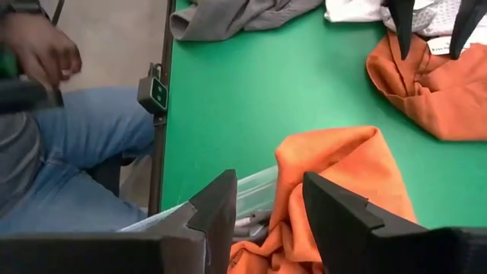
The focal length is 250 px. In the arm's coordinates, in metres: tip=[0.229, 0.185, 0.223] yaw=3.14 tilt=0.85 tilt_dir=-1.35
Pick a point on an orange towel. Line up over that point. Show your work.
Orange towel: pixel (345, 153)
Spot straight below the gripper: (288, 210)
Gap right in the image ≈ 0.042 m
Gap up in the image ≈ 0.035 m
Image right, in the arm's axes = (cos(yaw), sin(yaw)) = (cos(3.14), sin(3.14)) = (-1.000, 0.002)
Image up, in the arm's axes = (-sin(yaw), cos(yaw)) = (-0.002, -1.000)
Move = gap right × image right + gap up × image up = 0.042 × (-1.000, 0.002) + 0.035 × (-0.002, -1.000) = (-0.042, -0.035) m
Target = tip + move = (0.229, 0.185) + (-0.042, -0.035) = (0.187, 0.150) m
Distance to move = √((-0.042)² + (-0.035)²) = 0.055 m
Lined up before moving (within 0.02 m)? 0.055 ≥ 0.02, so no
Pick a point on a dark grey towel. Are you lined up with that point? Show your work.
Dark grey towel: pixel (211, 20)
Spot straight below the gripper: (288, 210)
Gap right in the image ≈ -0.123 m
Gap up in the image ≈ 0.356 m
Image right, in the arm's axes = (cos(yaw), sin(yaw)) = (cos(3.14), sin(3.14)) = (-1.000, 0.002)
Image up, in the arm's axes = (-sin(yaw), cos(yaw)) = (-0.002, -1.000)
Move = gap right × image right + gap up × image up = -0.123 × (-1.000, 0.002) + 0.356 × (-0.002, -1.000) = (0.122, -0.356) m
Target = tip + move = (0.229, 0.185) + (0.122, -0.356) = (0.351, -0.171) m
Distance to move = √(0.122² + (-0.356)²) = 0.376 m
Lined up (within 0.02 m)? 0.376 ≥ 0.02, so no
